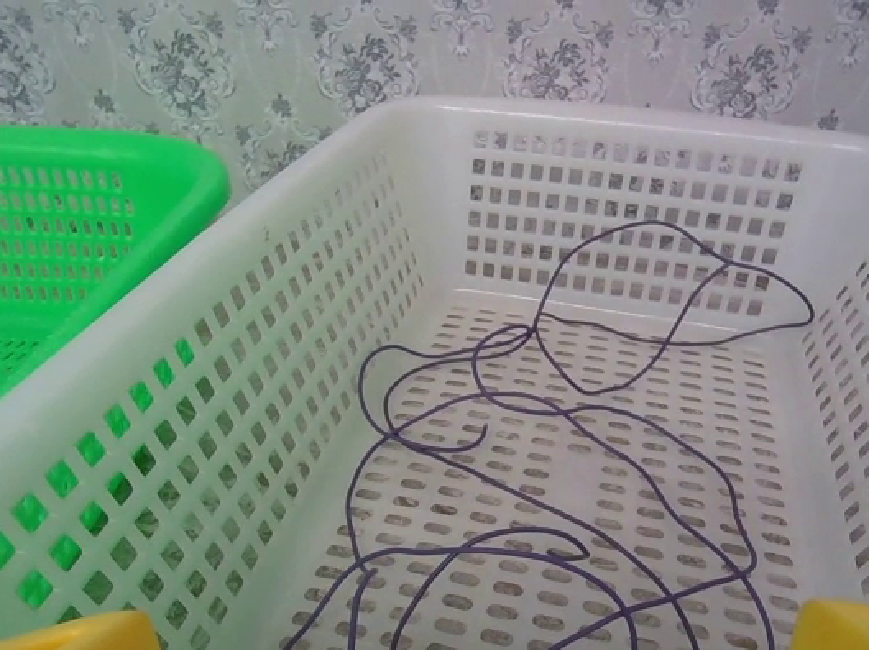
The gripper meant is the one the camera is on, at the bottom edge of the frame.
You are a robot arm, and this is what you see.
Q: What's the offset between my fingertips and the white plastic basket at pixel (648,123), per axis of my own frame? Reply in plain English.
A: 8.4 centimetres to the right, 5.9 centimetres up and 25.4 centimetres forward in the gripper frame.
